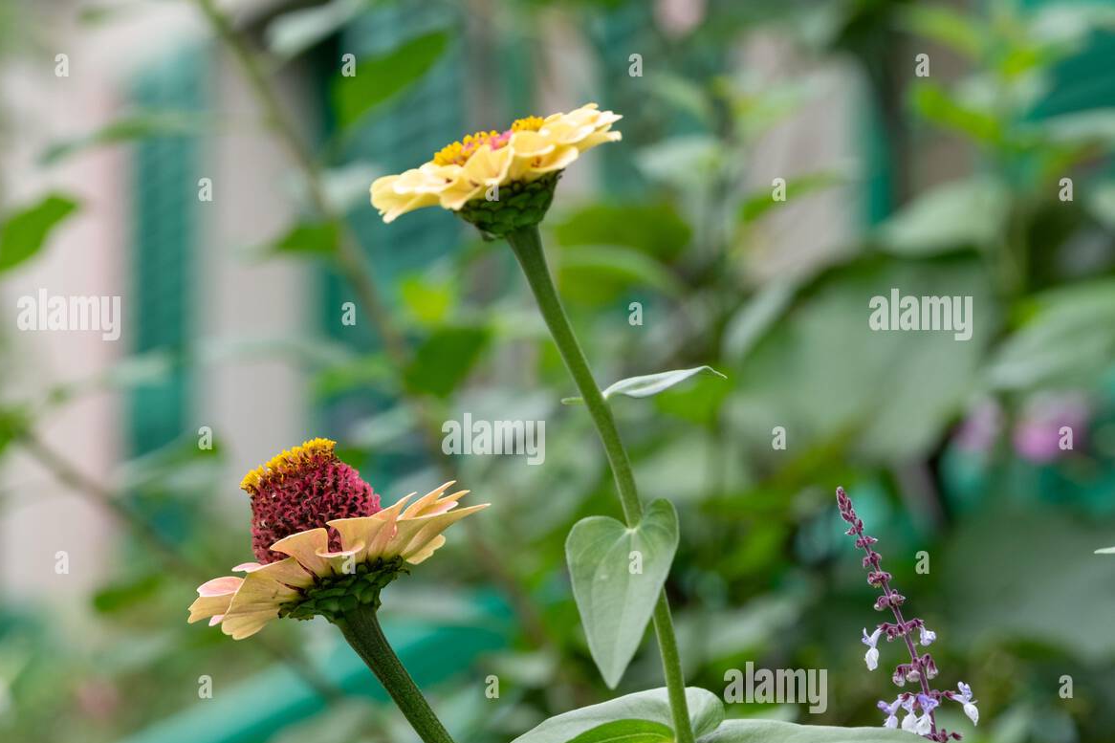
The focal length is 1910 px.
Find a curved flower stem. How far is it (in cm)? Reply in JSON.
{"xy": [630, 515], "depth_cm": 50.0}
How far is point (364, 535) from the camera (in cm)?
46.4
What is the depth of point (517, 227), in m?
0.503
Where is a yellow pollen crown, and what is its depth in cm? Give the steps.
Position in the image: (482, 138)
Opposite edges: (432, 161), (542, 119)
Apparent span = sqrt((542 - 432)^2 + (161 - 119)^2) = 118 px
True span: about 3.1 cm
Depth = focal length * true span / apparent span = 1910 * 3.1 / 118 = 50.2 cm
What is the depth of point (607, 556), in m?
0.489
